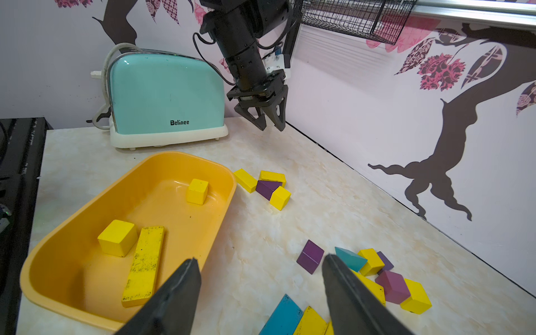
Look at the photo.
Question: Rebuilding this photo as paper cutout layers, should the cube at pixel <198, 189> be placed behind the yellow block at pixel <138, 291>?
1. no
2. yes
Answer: 2

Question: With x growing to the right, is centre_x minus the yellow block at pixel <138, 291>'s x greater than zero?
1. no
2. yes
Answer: 2

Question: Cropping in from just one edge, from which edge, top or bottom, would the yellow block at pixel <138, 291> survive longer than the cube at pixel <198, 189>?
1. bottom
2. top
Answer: 2

